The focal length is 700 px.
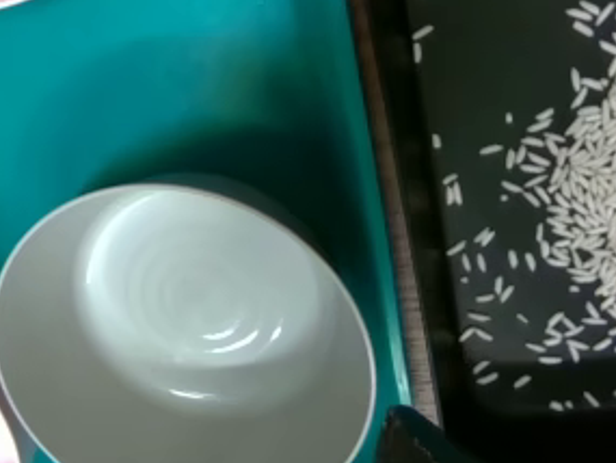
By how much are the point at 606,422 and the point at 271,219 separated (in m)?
0.14

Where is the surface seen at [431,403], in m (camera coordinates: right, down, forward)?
(0.042, 0.060, 0.262)

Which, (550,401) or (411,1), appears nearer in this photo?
(411,1)

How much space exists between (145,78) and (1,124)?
0.192 feet

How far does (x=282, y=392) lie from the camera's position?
0.26m

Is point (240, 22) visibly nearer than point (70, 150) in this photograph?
Yes

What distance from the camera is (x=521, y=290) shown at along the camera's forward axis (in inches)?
9.58

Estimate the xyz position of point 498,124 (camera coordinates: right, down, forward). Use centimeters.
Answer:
(5.6, -3.3, 22.2)

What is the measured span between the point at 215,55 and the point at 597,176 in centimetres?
12.1

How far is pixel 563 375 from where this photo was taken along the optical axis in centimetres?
25.4

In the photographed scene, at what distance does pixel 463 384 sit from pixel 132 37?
162 mm

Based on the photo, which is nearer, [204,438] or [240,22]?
[240,22]

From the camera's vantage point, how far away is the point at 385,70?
217 mm

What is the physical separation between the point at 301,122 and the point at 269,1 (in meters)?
0.04

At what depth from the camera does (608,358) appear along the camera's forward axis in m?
0.25

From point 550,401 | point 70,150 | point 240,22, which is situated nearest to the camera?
point 240,22

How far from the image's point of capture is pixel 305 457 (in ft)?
0.76

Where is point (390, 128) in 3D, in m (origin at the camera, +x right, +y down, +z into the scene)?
(0.024, -0.032, 0.224)

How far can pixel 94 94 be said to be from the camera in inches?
9.00

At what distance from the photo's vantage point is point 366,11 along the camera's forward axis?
21.0 centimetres

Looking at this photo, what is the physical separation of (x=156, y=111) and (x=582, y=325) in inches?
6.08

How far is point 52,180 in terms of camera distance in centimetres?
24.3

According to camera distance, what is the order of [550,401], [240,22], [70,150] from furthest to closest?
[550,401], [70,150], [240,22]
